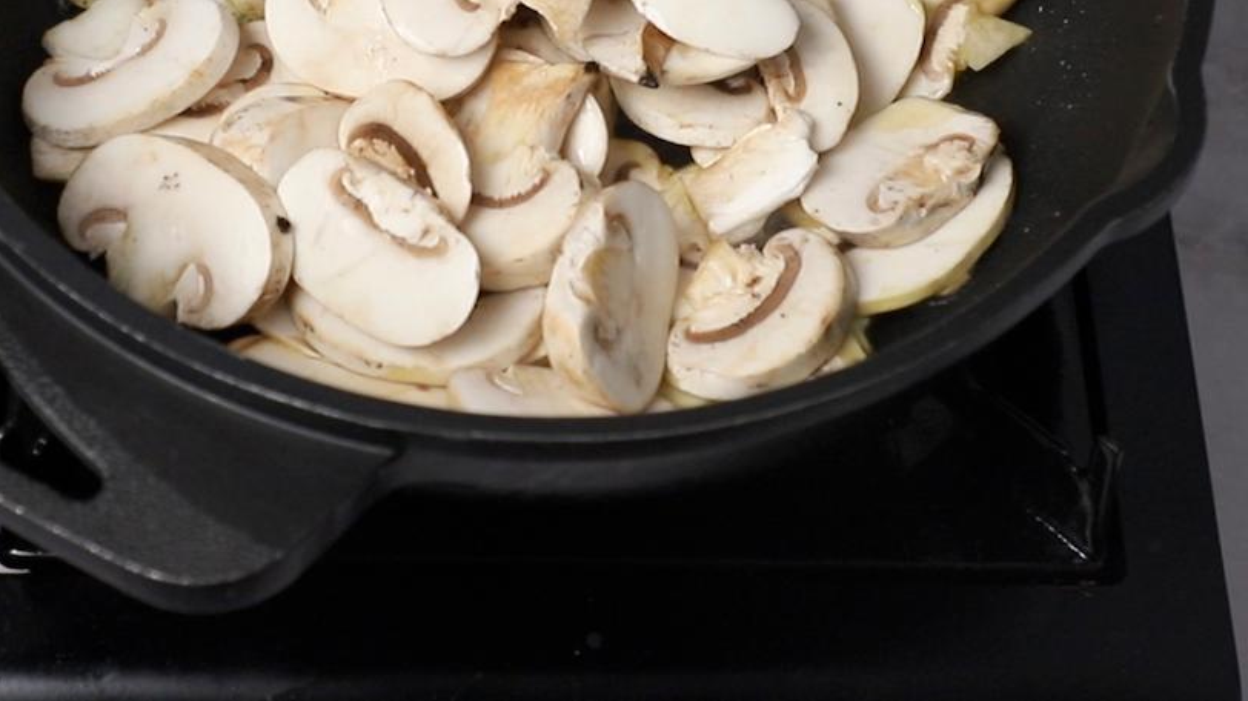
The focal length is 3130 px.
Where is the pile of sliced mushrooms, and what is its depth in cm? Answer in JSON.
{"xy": [526, 53], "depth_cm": 69.2}
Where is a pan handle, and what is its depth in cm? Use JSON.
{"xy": [126, 455], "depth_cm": 60.0}
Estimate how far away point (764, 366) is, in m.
0.642
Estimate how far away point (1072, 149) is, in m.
0.690
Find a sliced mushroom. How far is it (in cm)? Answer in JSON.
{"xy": [437, 360], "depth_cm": 65.0}
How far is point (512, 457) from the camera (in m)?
0.577
